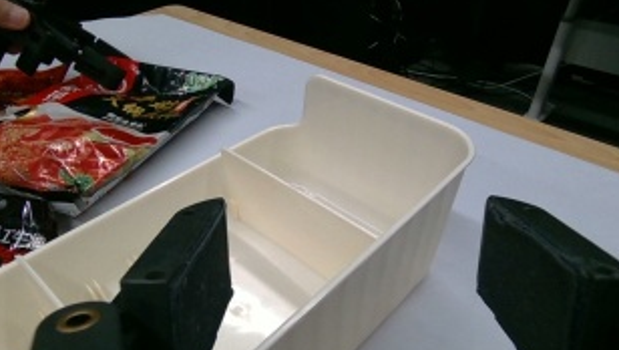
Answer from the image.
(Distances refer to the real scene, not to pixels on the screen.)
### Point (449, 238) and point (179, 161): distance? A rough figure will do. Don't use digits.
two hundred twenty-one millimetres

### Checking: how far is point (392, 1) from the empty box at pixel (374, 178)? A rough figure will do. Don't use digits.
one thousand seven hundred seventeen millimetres

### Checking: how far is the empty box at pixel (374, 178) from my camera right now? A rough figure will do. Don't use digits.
two hundred seventy-nine millimetres

